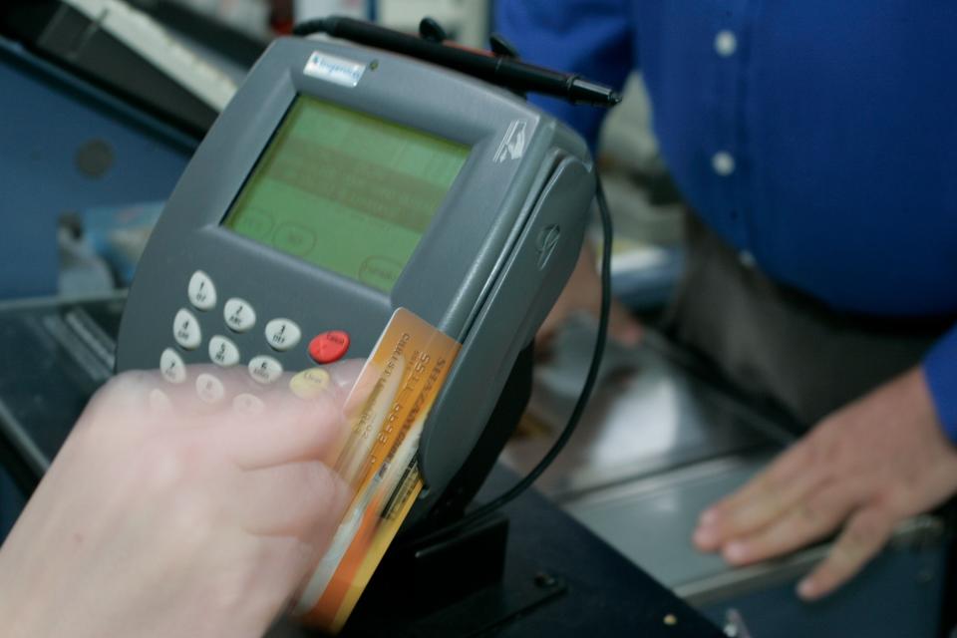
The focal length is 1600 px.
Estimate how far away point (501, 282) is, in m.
0.45
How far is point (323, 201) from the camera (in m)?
0.49
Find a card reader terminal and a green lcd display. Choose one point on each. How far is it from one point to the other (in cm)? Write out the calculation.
Card reader terminal: at (364, 229), depth ≈ 48.3 cm
Green lcd display: at (347, 191), depth ≈ 49.1 cm
Gap in the image plane ≈ 1.3 cm
Depth gap = 49.1 - 48.3 = 0.8 cm
Straight-line distance = √(gap in the image plane² + depth gap²) = √(1.3² + 0.8²) = 1.5 cm
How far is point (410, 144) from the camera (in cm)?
48.4
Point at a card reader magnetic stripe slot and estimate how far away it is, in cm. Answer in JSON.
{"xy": [501, 319], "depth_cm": 45.4}
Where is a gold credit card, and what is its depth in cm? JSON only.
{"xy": [379, 461], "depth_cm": 44.3}
